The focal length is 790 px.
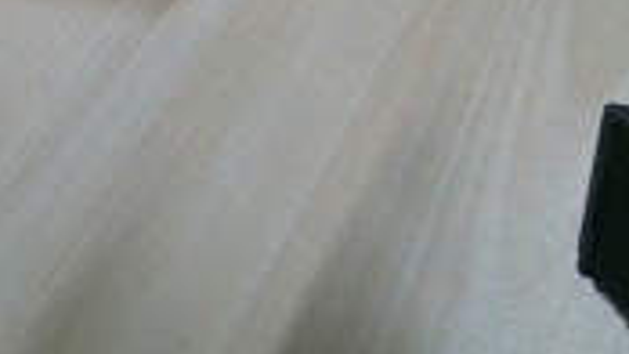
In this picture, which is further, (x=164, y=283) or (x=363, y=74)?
(x=363, y=74)

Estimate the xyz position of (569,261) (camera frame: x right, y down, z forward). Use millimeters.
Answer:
(43, 14, 143)

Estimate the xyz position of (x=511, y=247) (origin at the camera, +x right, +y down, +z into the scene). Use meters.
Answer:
(0.033, 0.012, 0.141)

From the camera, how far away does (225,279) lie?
12.8cm

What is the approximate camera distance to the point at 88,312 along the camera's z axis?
0.398 feet

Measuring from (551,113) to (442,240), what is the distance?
0.035m

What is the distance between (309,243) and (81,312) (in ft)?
0.127

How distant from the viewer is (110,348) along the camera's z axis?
120 millimetres

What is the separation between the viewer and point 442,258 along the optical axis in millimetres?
138

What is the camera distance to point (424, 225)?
0.457ft

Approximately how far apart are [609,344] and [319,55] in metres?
0.069

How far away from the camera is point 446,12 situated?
6.21 inches

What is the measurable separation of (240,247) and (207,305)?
0.011 meters

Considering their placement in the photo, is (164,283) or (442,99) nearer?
(164,283)

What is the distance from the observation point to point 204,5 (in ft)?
0.480

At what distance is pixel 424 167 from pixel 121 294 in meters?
0.057

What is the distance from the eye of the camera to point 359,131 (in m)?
0.143

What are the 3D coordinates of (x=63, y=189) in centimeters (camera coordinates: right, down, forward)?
(-4.2, 0.2, 12.7)

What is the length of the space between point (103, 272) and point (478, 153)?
70 millimetres

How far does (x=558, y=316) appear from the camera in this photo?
0.139m
